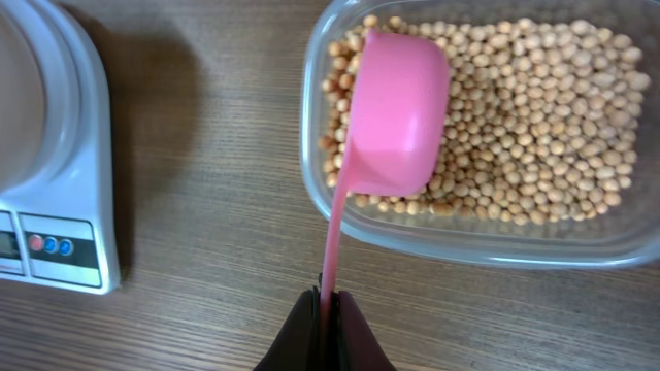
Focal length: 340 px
what is distance of the spot at (102, 160) to the camera
Roughly is fine.
Approximately 24 cm
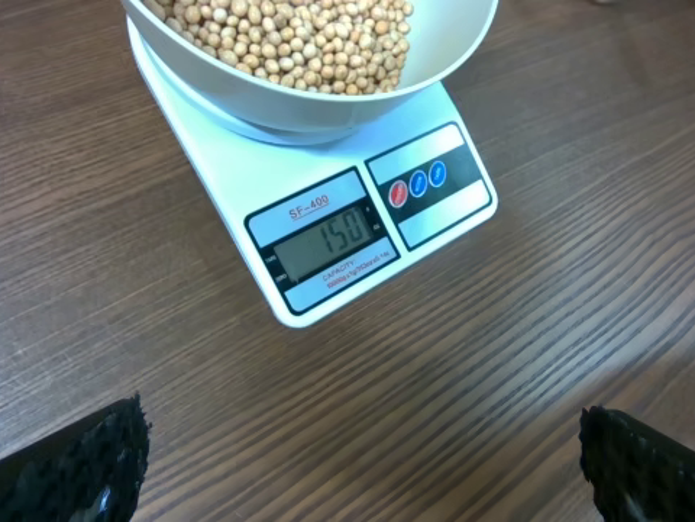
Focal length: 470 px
what is distance of the spot at (139, 413) to the camera
Roughly is fine.
Approximately 10 cm
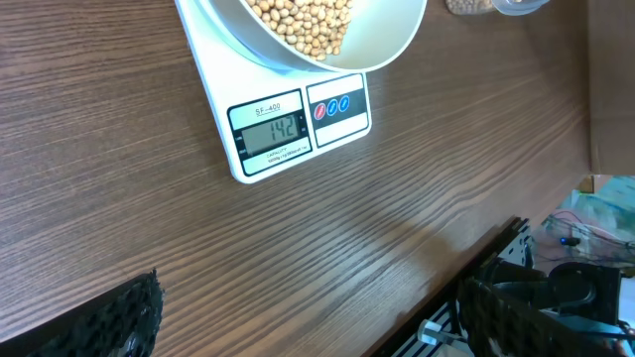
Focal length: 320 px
what is distance of the spot at (82, 46) to the camera
Roughly is fine.
Approximately 20 cm
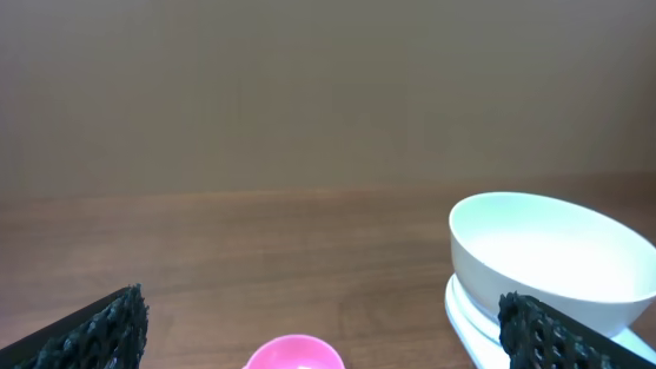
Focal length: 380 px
what is distance of the spot at (310, 96) to the camera
Roughly is fine.
Approximately 59 cm
